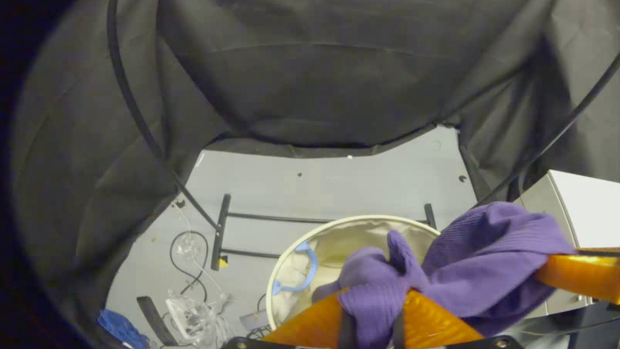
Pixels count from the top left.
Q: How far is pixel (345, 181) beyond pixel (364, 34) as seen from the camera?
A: around 38.3 centimetres
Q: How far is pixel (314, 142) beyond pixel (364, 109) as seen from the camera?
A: around 19.4 centimetres
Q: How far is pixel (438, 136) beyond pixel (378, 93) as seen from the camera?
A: around 34.4 centimetres
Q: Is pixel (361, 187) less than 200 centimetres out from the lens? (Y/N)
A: Y
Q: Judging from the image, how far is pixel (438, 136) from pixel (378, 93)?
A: around 58.6 centimetres
